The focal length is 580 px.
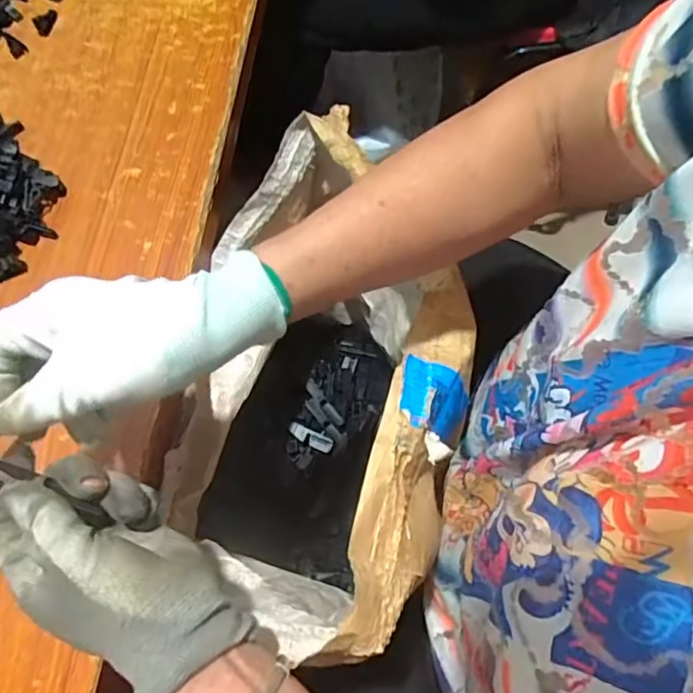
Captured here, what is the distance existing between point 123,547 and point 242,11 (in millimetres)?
512

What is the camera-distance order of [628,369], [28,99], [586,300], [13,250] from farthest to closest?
[28,99] → [13,250] → [586,300] → [628,369]

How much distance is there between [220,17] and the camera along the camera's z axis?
567 mm

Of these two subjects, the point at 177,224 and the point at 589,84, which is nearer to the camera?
the point at 589,84

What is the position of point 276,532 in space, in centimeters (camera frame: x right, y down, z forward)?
(-7.4, 19.8, 61.1)

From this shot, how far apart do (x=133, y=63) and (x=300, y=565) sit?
0.529 meters

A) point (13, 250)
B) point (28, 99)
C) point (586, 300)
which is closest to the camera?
point (586, 300)

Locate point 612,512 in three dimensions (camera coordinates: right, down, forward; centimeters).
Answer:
(10.8, 6.7, 23.4)

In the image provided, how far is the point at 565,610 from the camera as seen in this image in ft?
0.787

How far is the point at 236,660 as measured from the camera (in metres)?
0.289

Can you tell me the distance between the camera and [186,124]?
51.9 centimetres

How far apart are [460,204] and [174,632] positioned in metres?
0.261

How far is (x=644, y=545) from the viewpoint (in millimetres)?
224

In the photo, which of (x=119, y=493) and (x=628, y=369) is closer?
(x=628, y=369)

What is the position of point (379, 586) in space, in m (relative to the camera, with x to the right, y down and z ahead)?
(0.018, 0.134, 0.321)

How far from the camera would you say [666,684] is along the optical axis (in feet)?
0.660

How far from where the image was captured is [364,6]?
76.4cm

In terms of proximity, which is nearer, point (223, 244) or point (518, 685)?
point (518, 685)

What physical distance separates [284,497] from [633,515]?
0.451 meters

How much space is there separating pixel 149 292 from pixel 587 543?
23.8cm

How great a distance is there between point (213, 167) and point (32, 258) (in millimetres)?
167

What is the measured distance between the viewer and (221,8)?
0.572 metres

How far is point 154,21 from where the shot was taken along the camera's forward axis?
1.856 feet
